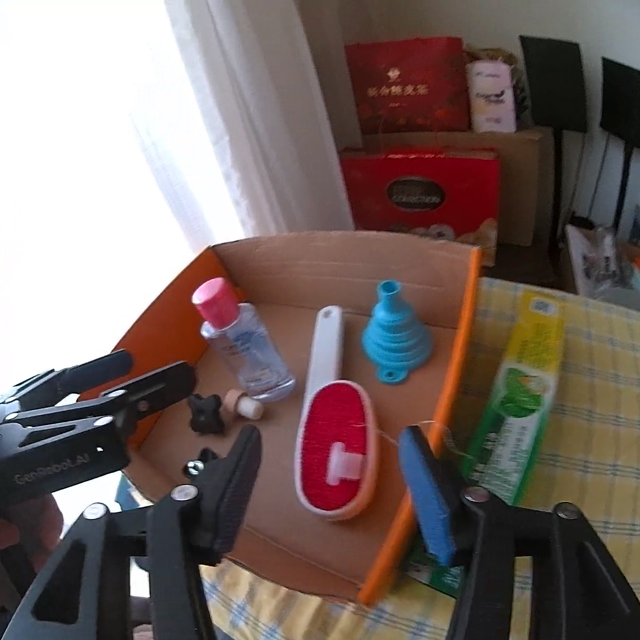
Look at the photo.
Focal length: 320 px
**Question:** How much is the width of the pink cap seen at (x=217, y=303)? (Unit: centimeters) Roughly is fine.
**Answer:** It's about 3 centimeters across.

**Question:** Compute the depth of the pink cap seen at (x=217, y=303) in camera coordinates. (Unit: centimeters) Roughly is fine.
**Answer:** It's roughly 21 centimeters from the lens.

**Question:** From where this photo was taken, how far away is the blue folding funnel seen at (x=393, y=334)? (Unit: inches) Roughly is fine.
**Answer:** That's 10 inches.

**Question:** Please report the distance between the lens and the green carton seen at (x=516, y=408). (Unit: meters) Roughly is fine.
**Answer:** Looks like 0.17 meters.

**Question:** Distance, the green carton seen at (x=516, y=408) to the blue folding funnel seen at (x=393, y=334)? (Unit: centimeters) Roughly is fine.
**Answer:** Somewhere around 12 centimeters.

